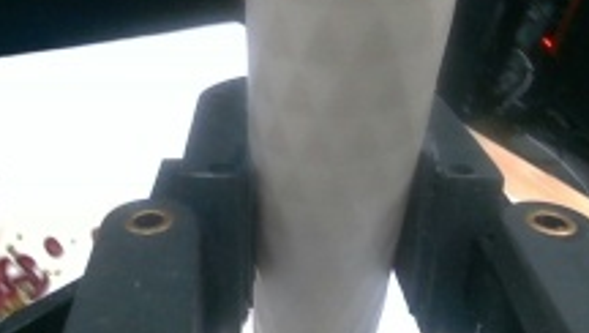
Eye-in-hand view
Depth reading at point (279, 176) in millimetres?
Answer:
I'd say 78 mm.
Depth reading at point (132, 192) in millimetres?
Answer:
I'd say 380 mm.
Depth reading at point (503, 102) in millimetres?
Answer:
I'd say 1936 mm.
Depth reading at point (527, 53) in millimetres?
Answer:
I'd say 1889 mm.
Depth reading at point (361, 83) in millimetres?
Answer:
I'd say 68 mm.
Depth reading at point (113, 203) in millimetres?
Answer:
I'd say 369 mm.
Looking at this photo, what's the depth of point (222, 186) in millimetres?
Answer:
It's 77 mm away.
